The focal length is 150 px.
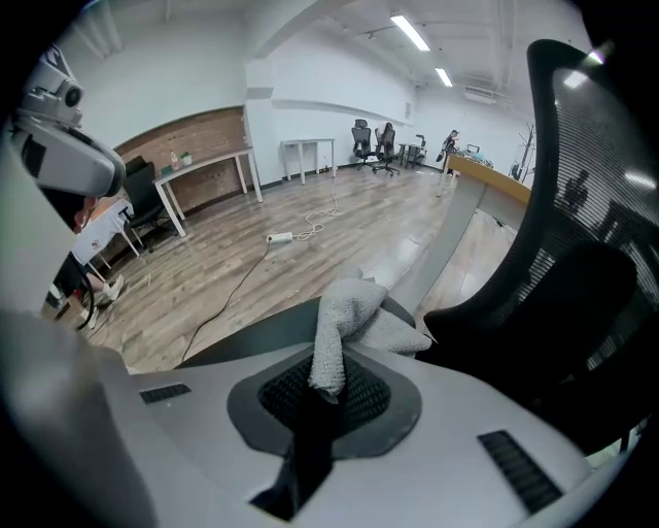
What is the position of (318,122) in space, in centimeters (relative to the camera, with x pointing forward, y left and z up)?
(241.8, 27.8, 284.0)

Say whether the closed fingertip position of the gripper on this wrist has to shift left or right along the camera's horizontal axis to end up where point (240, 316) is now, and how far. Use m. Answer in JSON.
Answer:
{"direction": "left", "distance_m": 0.526}

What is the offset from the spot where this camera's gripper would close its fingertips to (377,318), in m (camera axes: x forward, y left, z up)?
(0.015, -0.044, 0.010)

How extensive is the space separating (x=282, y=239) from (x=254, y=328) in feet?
4.127

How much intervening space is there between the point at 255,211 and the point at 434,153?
5692 mm

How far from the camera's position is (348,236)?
134.8cm

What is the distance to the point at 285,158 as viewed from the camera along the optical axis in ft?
8.047

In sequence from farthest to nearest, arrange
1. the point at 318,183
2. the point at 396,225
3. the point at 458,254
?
the point at 318,183 → the point at 396,225 → the point at 458,254

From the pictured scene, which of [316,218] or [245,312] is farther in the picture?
[316,218]

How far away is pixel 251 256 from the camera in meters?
1.174

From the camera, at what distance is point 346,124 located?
2820 millimetres

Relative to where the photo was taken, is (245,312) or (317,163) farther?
(317,163)

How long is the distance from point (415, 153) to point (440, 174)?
40.91 inches

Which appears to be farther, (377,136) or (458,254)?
(377,136)

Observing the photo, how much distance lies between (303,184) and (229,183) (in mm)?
1266

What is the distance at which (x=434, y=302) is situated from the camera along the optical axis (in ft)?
2.756

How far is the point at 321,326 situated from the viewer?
10.4 centimetres

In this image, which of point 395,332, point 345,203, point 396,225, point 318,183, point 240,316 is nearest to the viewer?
point 395,332

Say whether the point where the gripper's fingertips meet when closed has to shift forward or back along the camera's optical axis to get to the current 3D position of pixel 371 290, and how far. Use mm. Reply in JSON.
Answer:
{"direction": "forward", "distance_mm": 22}

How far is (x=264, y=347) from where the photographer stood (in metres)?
0.107

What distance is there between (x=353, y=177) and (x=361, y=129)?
1290 mm

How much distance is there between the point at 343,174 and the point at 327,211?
6.201ft

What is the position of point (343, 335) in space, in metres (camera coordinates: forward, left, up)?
(0.103, -0.007, -0.049)

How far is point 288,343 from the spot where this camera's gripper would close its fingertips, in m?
0.028

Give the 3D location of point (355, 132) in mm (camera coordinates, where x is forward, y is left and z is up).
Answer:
(2869, -520, 3026)

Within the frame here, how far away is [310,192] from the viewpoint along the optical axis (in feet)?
7.268

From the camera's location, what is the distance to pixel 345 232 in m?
1.394
